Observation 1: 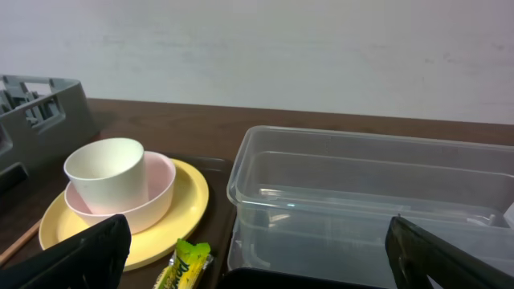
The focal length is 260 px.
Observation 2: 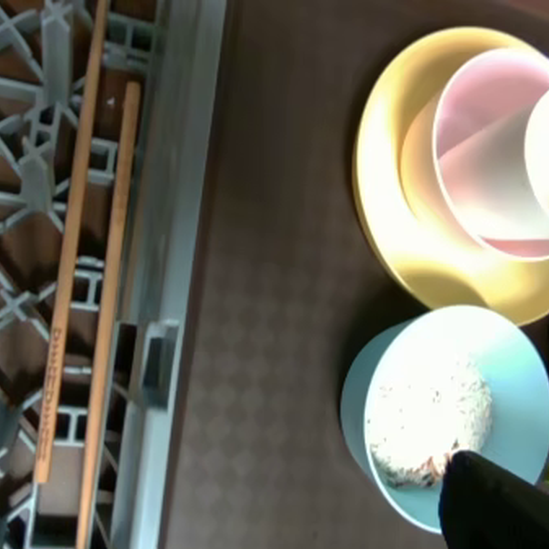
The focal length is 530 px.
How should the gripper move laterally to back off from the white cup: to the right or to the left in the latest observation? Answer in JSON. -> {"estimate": "left"}
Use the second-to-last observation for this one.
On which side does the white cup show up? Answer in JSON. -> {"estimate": "left"}
